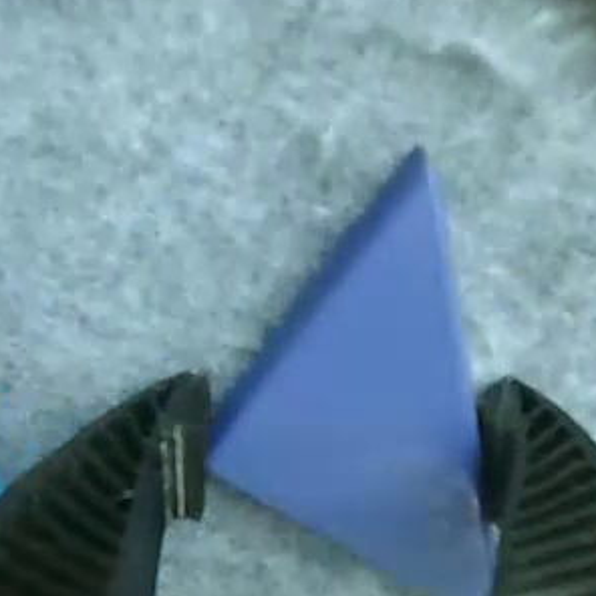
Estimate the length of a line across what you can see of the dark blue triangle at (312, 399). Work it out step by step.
Actual size ≈ 3.0 cm
Endpoints: (222, 409), (471, 383)
Size in pixels = √((471 − 222)² + (409 − 383)²) = 250 px
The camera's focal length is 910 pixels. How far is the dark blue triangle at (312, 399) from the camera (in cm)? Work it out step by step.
Distance from the camera = focal length × actual size ÷ size in pixels = 910 × 3.0 ÷ 250 = 10.9 cm
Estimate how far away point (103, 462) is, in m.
0.100
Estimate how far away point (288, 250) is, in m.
0.106
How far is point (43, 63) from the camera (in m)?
0.098
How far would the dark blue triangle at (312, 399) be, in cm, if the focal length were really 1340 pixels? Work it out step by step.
Distance from the camera = focal length × actual size ÷ size in pixels = 1340 × 3.0 ÷ 250 = 16.1 cm
